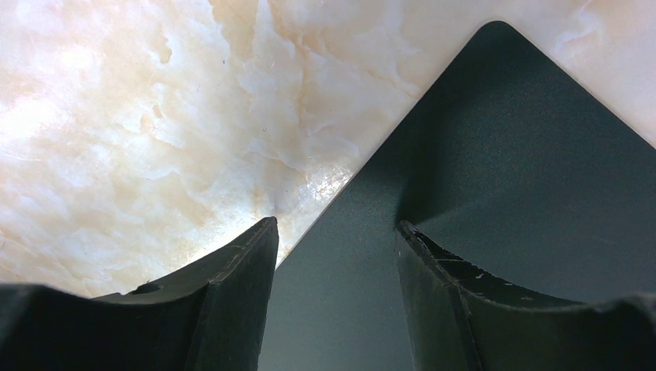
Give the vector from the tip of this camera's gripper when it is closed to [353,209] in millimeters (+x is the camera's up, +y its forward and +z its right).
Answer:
(9, 1, 9)

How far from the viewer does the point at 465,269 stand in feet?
0.293

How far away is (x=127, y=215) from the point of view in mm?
164

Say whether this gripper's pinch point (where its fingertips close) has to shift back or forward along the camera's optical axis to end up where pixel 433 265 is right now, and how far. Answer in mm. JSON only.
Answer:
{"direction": "back", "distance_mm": 57}

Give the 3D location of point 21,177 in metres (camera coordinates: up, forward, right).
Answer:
(0.004, 0.157, -0.148)

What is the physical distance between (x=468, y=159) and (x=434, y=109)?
0.026 m

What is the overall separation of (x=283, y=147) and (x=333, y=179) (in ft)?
0.081

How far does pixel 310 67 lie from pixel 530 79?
0.075m

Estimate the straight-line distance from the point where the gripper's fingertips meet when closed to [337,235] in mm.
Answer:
11

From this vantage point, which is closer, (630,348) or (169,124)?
(630,348)

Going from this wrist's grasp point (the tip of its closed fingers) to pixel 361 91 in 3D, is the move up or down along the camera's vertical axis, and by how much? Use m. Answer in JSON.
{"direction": "up", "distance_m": 0.053}

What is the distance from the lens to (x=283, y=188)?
0.147 metres

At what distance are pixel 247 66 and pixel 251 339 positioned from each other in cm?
9.2

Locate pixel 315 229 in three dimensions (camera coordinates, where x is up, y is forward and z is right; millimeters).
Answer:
(-21, 159, -9)

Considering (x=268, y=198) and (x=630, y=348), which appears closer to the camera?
(x=630, y=348)

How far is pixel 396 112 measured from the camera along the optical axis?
0.123 metres

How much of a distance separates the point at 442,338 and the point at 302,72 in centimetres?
9.3

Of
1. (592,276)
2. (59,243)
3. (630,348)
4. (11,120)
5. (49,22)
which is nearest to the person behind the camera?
(630,348)

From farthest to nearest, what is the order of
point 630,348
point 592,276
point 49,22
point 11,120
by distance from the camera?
1. point 592,276
2. point 11,120
3. point 49,22
4. point 630,348

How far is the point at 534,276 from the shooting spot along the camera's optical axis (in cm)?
16.3

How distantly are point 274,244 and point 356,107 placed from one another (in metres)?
0.066

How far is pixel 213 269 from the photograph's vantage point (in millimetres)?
88

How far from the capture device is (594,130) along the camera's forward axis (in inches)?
4.70

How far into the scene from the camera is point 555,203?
138 mm

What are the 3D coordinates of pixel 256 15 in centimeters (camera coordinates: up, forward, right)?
(5.5, 10.8, -2.5)

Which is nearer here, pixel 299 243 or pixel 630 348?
pixel 630 348

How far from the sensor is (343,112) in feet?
0.409
